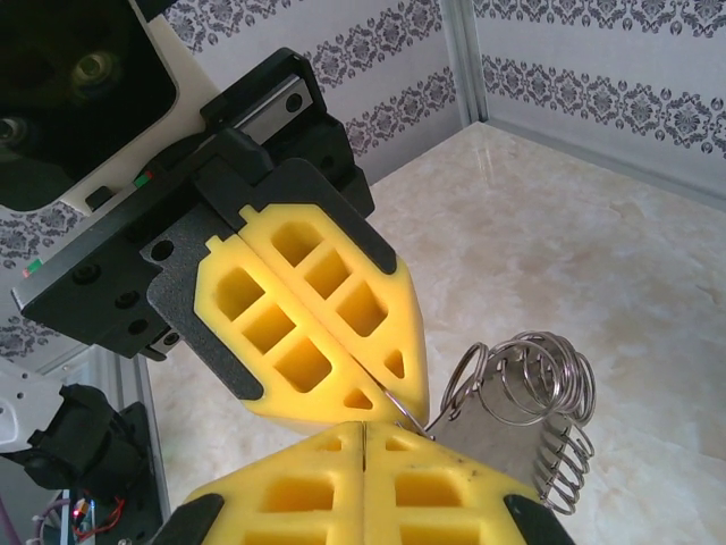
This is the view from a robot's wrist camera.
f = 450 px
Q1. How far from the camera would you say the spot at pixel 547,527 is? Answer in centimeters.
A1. About 5.6 centimeters.

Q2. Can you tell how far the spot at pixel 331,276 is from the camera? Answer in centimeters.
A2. 11.1 centimeters from the camera.

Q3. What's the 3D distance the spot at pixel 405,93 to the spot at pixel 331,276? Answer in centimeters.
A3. Close to 77.4 centimeters.

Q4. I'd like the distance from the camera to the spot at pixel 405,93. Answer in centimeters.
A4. It's roughly 80.5 centimeters from the lens.

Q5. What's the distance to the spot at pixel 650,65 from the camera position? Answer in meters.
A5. The camera is 0.542 meters from the spot at pixel 650,65.

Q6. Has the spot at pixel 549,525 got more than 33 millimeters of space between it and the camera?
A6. Yep.

